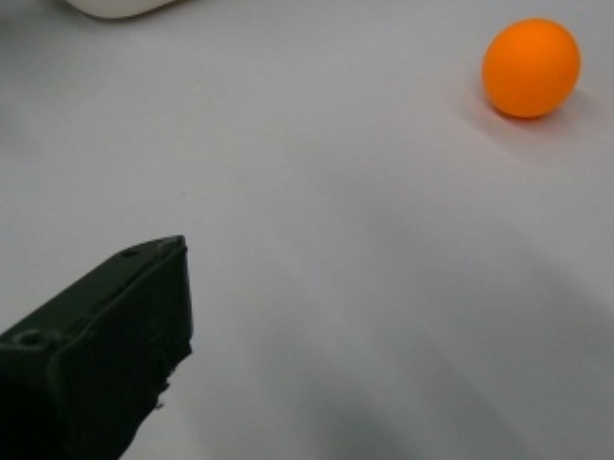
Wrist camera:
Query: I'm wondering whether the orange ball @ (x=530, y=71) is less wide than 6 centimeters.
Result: Yes.
